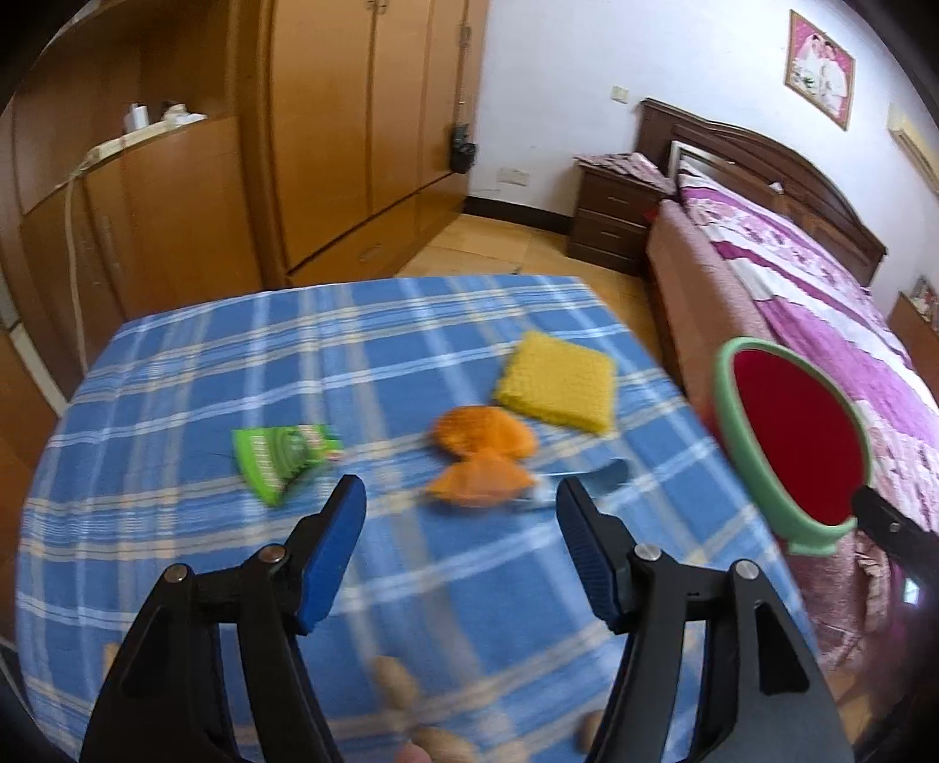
**Question:** Measure how far the yellow sponge at (562, 382) and the green snack wrapper at (272, 456) are from each other. In centimeters, please. Roughly is fine. Say it as you would aloud.
**Answer:** twenty centimetres

**Question:** What's nearer the camera in this picture, the yellow sponge or the green snack wrapper?
**Answer:** the green snack wrapper

**Question:** Jaw opening for the yellow sponge? In centimeters, please. Roughly is fine. Say it as you would aloud.
**Answer:** eight centimetres

